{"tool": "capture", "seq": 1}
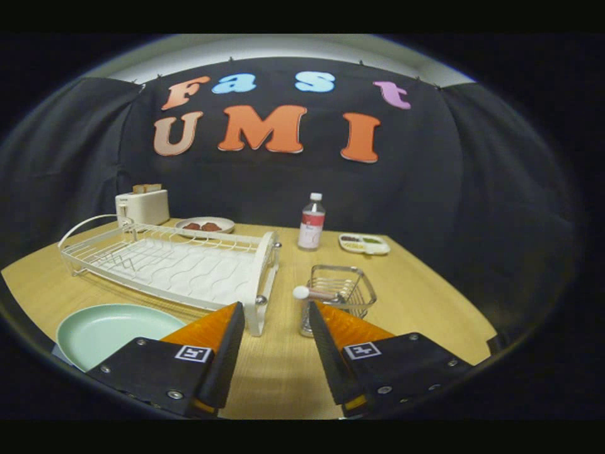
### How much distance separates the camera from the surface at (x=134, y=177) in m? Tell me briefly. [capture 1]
Somewhere near 0.752 m.

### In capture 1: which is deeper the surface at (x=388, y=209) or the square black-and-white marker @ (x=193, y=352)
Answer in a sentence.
That's the surface at (x=388, y=209).

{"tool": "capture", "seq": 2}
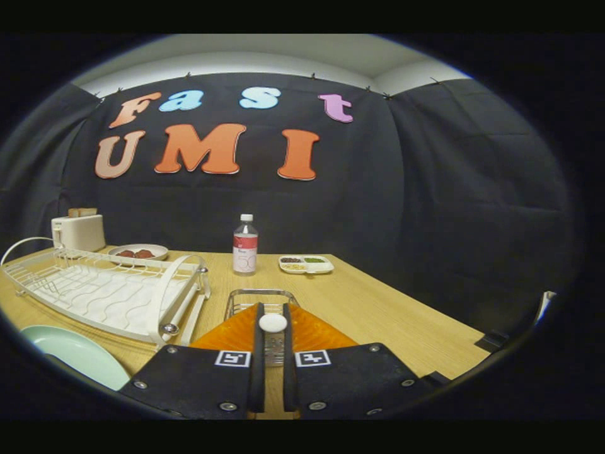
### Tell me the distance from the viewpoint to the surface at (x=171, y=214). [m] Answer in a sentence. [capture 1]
I'd say 0.819 m.

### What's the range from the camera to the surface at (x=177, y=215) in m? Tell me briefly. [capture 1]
Estimated at 0.821 m.

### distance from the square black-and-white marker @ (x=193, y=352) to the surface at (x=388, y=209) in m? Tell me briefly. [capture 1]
0.887 m or so.

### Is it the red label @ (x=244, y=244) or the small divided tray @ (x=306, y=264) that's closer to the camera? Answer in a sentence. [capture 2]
Pretty sure it's the red label.

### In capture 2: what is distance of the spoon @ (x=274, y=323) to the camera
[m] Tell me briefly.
0.101 m.

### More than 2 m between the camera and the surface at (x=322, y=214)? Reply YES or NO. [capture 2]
NO.

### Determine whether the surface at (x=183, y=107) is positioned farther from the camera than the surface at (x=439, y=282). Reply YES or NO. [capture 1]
YES.

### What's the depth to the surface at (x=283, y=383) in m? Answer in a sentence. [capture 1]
It's about 0.171 m away.

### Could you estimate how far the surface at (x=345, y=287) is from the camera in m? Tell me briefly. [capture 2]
0.503 m from the camera.

